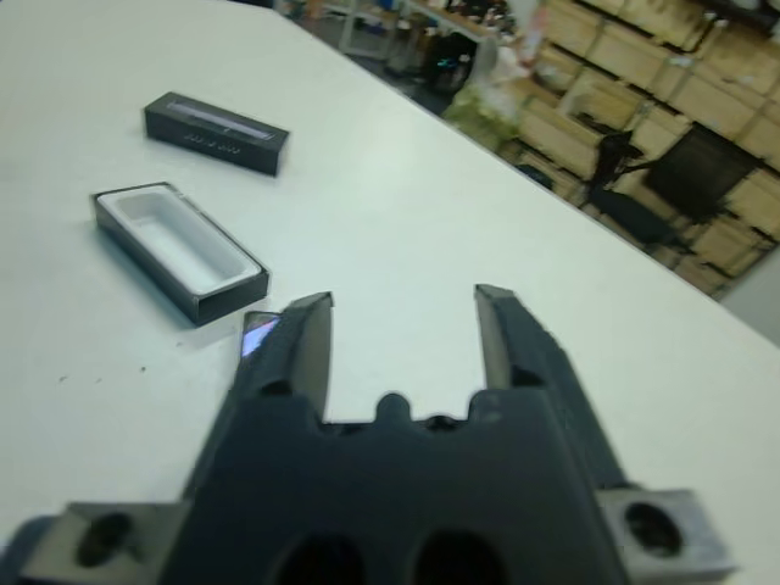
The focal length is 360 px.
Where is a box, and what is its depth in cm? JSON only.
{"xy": [185, 252], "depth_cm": 23.5}
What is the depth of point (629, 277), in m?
0.48
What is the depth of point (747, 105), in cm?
207.9
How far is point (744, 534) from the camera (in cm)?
24.2
